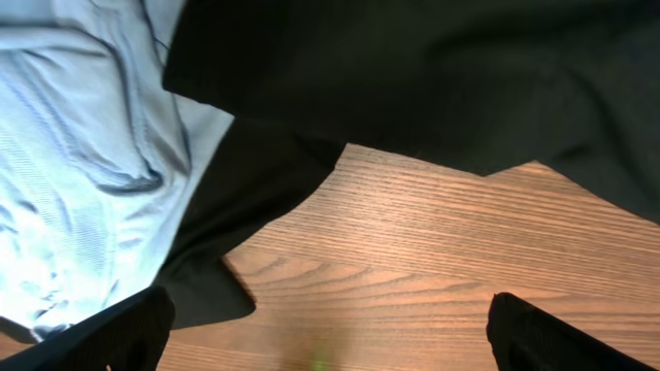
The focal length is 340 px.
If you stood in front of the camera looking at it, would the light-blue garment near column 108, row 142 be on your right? yes
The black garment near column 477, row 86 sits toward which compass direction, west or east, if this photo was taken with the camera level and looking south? west
